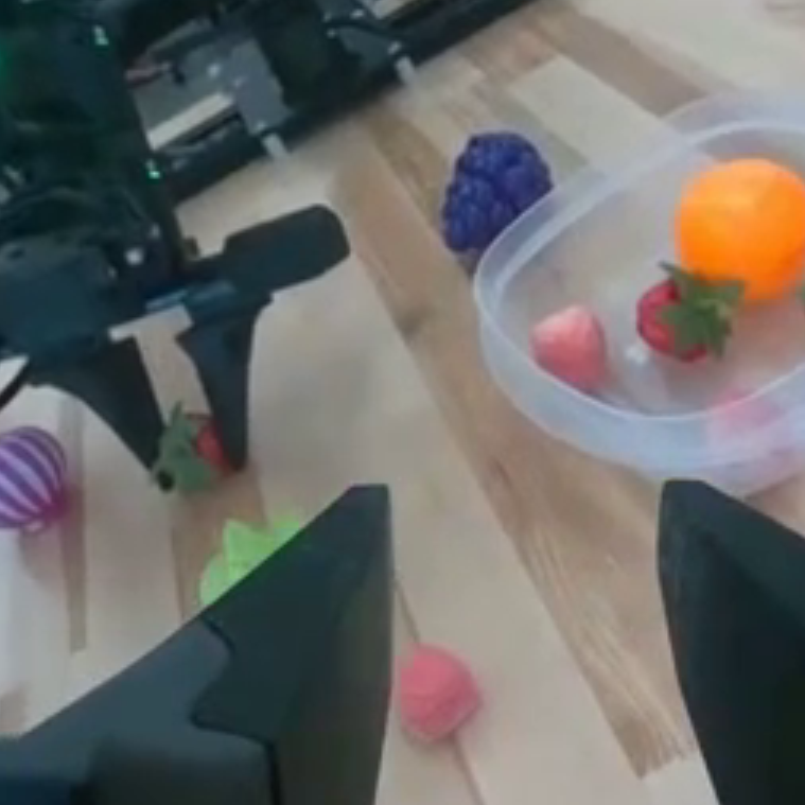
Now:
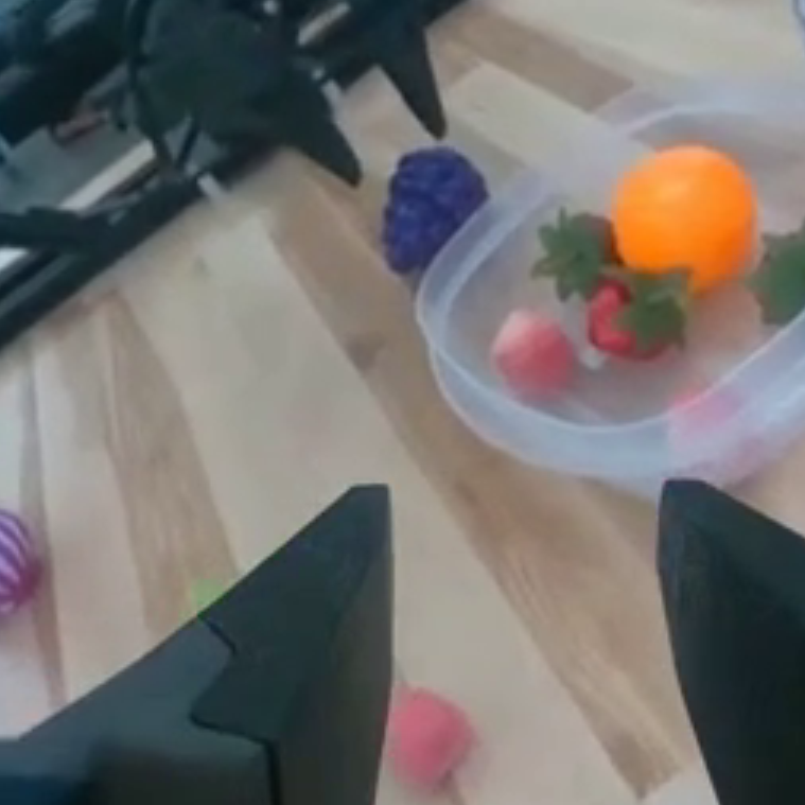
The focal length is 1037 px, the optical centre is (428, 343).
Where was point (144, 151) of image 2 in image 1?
[215, 103]
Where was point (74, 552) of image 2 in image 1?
[108, 478]
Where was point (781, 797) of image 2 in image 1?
on the gripper
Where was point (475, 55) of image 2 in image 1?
[551, 48]
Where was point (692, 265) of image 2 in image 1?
[745, 276]
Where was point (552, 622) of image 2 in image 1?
[571, 600]
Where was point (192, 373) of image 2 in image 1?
hidden
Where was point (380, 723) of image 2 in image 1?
on the gripper
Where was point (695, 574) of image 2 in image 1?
on the gripper
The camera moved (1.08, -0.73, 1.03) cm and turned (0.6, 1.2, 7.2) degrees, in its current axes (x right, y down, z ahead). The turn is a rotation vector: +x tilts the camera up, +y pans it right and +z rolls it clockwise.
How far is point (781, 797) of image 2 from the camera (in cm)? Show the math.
Same point in image 1: it moves with the camera, so can't triangulate
Estimated depth ≈ 7.7 cm
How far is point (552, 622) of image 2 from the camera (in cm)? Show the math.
Same point in image 1: (571, 600)
Lens distortion: small
With the camera's turn undone = (571, 600) rotated by (-0.6, -1.2, -7.2) degrees = (581, 592)
Parallax in y = 592 - 622 = -30 px
Pixels from centre = 592 - 343 = 249 px
Depth = (focal length × move down - pixels from centre × move ahead) / parallax = (1037 × (-0.73) - 249 × 1.03) / (-30) = (-757.01 - 256.47) / (-30) = -1013.48 / (-30) = 33.8 cm
